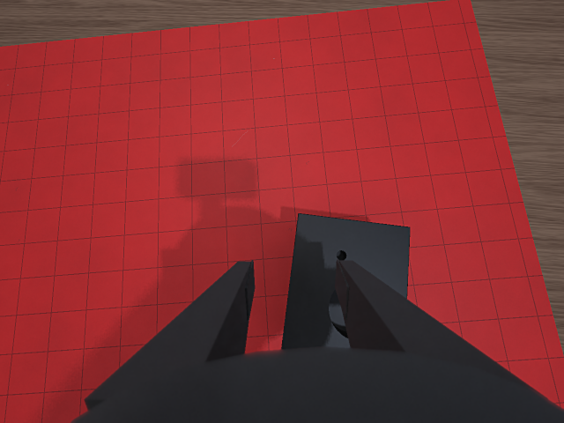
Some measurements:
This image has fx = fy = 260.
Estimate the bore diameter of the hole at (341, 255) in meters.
0.006 m
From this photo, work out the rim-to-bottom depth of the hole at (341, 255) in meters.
0.009 m
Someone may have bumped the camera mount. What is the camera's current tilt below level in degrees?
79 degrees
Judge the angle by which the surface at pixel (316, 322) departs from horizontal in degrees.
0 degrees
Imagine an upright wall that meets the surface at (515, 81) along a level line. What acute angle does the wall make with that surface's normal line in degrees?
0 degrees
